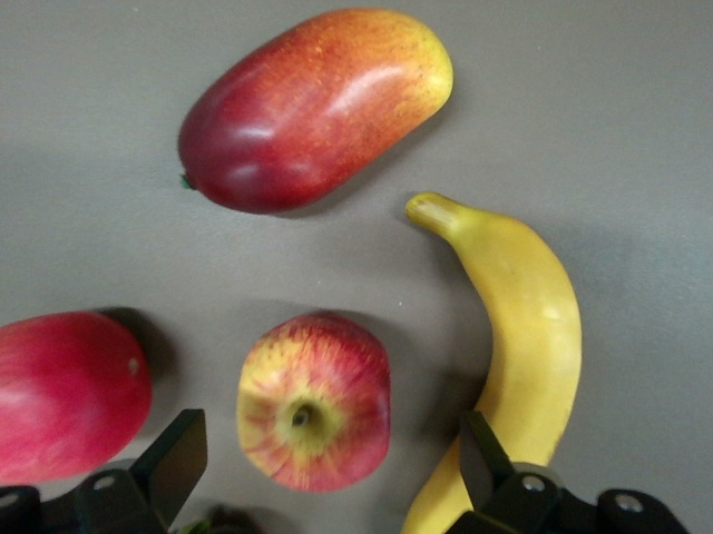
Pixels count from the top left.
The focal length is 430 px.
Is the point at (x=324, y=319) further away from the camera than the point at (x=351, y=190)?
No.
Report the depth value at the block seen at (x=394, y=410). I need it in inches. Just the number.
Not visible.
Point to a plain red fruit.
(x=61, y=394)
